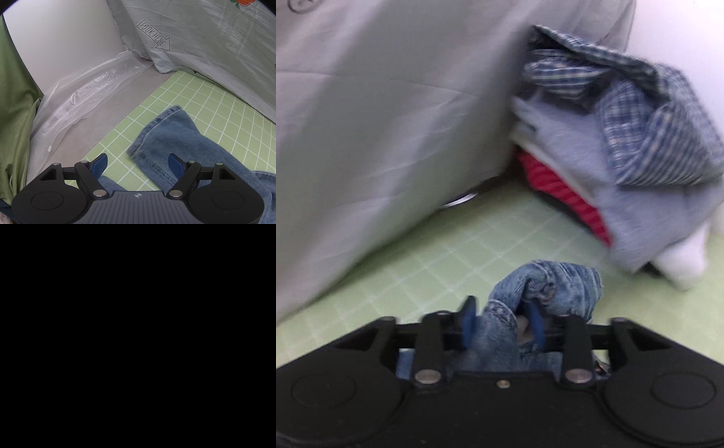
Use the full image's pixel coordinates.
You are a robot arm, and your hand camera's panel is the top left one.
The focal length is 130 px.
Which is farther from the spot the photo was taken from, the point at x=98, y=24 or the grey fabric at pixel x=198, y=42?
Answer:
The point at x=98, y=24
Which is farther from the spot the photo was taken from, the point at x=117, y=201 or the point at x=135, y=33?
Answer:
The point at x=135, y=33
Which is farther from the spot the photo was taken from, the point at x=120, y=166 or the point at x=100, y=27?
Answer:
The point at x=100, y=27
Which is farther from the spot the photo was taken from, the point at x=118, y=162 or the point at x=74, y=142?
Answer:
The point at x=74, y=142
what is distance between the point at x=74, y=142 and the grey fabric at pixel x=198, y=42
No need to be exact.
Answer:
427 millimeters
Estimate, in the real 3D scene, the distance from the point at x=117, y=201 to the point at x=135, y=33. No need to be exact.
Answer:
496 millimeters
